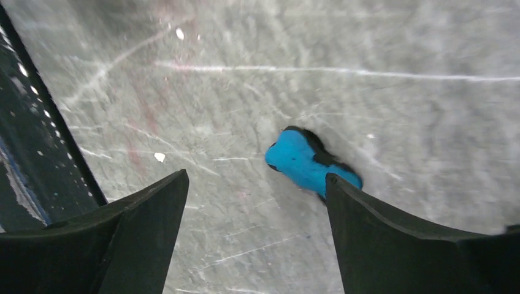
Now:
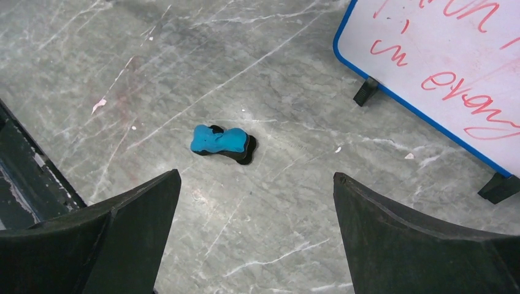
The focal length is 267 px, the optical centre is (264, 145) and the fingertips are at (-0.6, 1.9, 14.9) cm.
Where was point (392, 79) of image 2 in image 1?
out of view
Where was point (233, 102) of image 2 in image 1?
[365, 115]
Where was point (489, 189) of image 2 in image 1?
out of view
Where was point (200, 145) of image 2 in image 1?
[285, 160]
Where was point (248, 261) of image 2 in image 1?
[262, 291]
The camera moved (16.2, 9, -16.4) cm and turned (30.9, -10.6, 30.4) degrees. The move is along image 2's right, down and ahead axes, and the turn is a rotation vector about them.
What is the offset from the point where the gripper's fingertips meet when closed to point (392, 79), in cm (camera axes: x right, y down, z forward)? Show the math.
Match in image 1: out of view, so can't triangulate
Depth by eye ≈ 27.1 cm
Right of the camera = (x − centre x) × depth / focal length = (392 − 264) × 27.1 / 267 = 13.0 cm
Down from the camera = (y − centre y) × depth / focal length = (79 − 145) × 27.1 / 267 = -6.7 cm
Offset = (right, down, depth) − fingertips = (13.0, -6.7, 27.1) − (-0.6, 1.9, 14.9) = (13.6, -8.6, 12.2) cm
Between the fingers? no
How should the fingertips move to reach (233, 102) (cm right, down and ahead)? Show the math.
Match in image 1: (365, 115)
Lens distortion: small
Corrected for the turn = (365, 115) rotated by (-30.9, 10.6, -30.4) degrees = (436, 193)
Shift in x = 436 − 233 = 203 px
Pixels from centre = 436 − 264 = 172 px
Depth = (focal length × move right − pixels from centre × move ahead) / shift = (267 × 16.2 − 172 × (-16.4)) / 203 = (4325.4 − (-2820.8)) / 203 = 7146.2 / 203 = 35.2 cm
Right of the camera = (x − centre x) × depth / focal length = (233 − 264) × 35.2 / 267 = -4.1 cm
Down from the camera = (y − centre y) × depth / focal length = (102 − 145) × 35.2 / 267 = -5.7 cm
Offset = (right, down, depth) − fingertips = (-4.1, -5.7, 35.2) − (-0.6, 1.9, 14.9) = (-3.5, -7.6, 20.3) cm
Between the fingers? no
